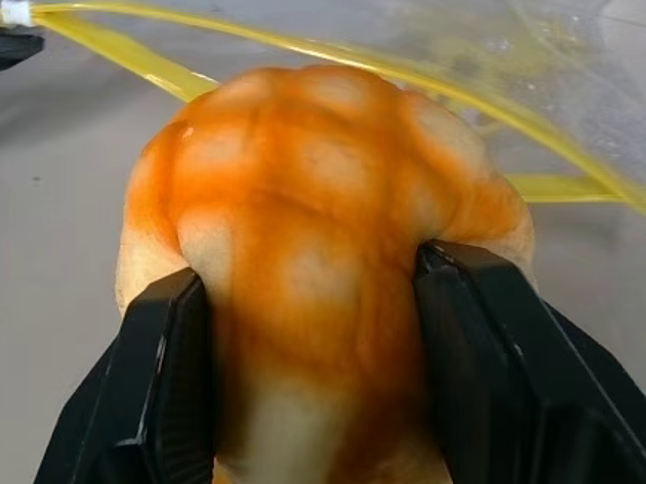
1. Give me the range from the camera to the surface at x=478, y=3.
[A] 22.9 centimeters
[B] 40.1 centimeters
[A] 22.9 centimeters
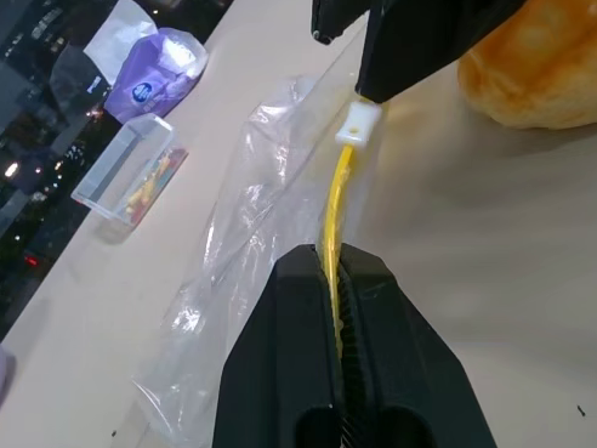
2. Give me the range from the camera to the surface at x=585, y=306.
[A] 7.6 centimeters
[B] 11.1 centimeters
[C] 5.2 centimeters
[B] 11.1 centimeters
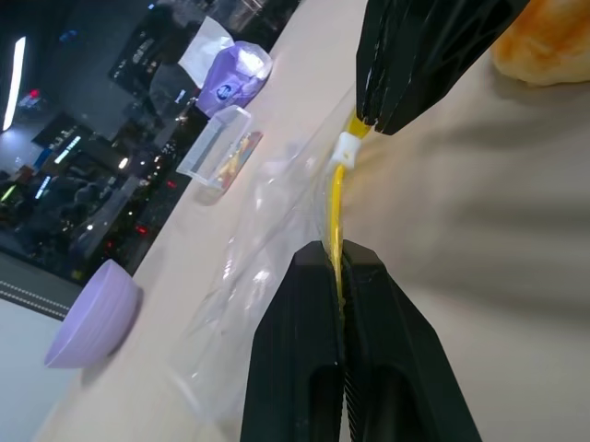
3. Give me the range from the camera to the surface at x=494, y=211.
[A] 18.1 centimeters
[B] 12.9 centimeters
[B] 12.9 centimeters
